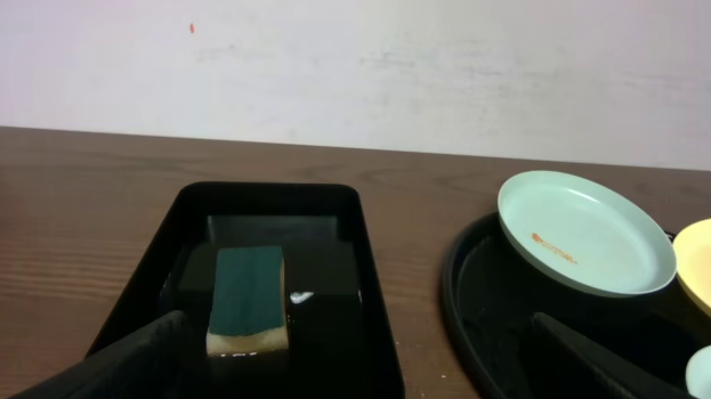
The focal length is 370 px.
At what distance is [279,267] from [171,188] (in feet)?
0.772

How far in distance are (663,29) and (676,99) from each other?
0.126 meters

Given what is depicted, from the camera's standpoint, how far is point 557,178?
465 millimetres

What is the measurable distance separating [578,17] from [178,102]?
596 mm

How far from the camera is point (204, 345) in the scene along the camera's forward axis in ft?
0.894

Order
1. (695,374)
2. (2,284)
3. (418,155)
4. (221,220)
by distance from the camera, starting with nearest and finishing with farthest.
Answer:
1. (695,374)
2. (2,284)
3. (221,220)
4. (418,155)

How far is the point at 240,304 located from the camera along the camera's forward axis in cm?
28.1

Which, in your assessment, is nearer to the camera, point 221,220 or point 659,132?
point 221,220

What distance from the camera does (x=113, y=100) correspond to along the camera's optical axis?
0.559 metres

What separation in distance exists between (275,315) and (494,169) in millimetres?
446

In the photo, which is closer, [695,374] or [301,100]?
[695,374]

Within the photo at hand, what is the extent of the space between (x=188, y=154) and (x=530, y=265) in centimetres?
47.8

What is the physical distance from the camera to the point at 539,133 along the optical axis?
0.612 metres

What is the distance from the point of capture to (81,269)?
332 mm

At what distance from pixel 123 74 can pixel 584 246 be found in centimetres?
65.0

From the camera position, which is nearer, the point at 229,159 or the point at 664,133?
the point at 229,159

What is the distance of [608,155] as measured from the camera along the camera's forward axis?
64.0cm

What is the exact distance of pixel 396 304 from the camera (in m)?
0.327

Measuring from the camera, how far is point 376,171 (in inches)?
21.61

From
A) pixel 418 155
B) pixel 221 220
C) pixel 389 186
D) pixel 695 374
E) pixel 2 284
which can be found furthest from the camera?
pixel 418 155

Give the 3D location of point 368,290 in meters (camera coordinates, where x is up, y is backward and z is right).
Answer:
(-0.078, -0.317, 0.011)

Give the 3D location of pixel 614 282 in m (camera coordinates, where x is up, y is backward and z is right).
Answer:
(-0.082, -0.359, 0.255)

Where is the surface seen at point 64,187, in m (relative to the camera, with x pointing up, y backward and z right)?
(0.014, -0.447, -0.353)
